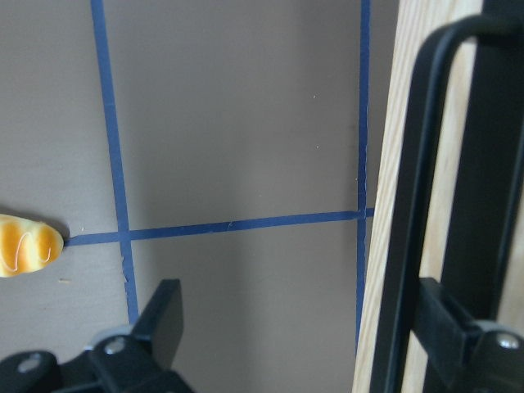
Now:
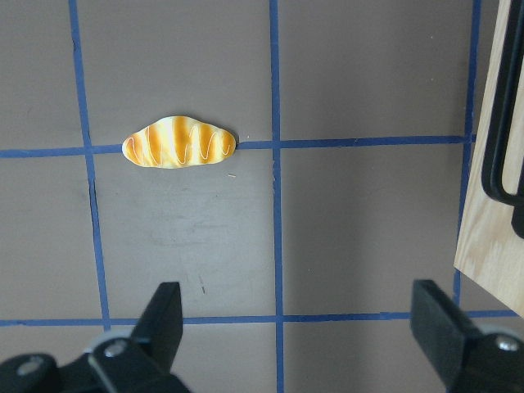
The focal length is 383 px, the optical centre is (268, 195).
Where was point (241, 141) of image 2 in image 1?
[73, 235]
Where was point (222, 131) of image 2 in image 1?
[39, 228]
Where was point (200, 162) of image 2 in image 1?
[6, 275]
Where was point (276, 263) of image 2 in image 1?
hidden
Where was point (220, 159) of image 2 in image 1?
[39, 267]
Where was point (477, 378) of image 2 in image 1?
on the gripper
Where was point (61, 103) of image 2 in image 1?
out of view
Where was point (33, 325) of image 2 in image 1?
out of view
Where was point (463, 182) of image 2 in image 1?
[360, 263]
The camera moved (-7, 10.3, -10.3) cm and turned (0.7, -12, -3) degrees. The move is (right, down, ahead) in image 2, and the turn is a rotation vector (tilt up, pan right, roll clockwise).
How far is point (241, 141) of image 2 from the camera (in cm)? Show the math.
In image 1: (73, 235)
Lens distortion: small
With the camera's turn undone = (73, 235) rotated by (-0.7, 12, 3) degrees = (164, 229)
Shift in y = 229 - 141 = 88 px
Pixels from centre = 229 - 195 = 34 px
Depth = (focal length * move down - pixels from centre * move ahead) / shift = (383 * 10.3 - 34 * (-10.3)) / 88 = (3944.9 - (-350.2)) / 88 = 4295.1 / 88 = 48.8 cm
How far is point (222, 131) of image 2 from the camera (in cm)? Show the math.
In image 1: (39, 228)
Lens distortion: small
With the camera's turn undone = (39, 228) rotated by (-0.7, 12, 3) degrees = (136, 220)
Shift in y = 220 - 131 = 89 px
Pixels from centre = 220 - 195 = 25 px
Depth = (focal length * move down - pixels from centre * move ahead) / shift = (383 * 10.3 - 25 * (-10.3)) / 89 = (3944.9 - (-257.5)) / 89 = 4202.4 / 89 = 47.2 cm
